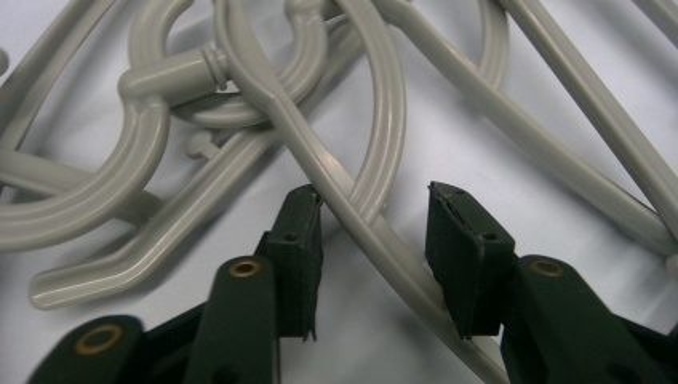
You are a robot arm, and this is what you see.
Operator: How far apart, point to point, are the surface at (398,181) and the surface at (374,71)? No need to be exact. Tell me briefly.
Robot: From the surface at (398,181) to the surface at (374,71) it is 36 mm.
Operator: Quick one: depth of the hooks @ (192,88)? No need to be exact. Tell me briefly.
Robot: From where the picture was taken, the hooks @ (192,88) is about 96 mm away.
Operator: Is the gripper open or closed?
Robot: The gripper is open, with a gap between its two black fingers.
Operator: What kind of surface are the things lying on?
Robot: A plain, whitish surface
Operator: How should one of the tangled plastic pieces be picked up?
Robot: Grip one bar and gently untangle it
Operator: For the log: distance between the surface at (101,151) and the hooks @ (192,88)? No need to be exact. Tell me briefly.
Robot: The surface at (101,151) and the hooks @ (192,88) sit about 43 mm from each other.
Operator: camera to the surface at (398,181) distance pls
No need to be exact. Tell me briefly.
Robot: Seen from the camera, the surface at (398,181) lies at a depth of 116 mm.
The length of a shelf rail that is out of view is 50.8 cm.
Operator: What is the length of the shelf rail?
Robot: The shelf rail is 50.8 cm long.
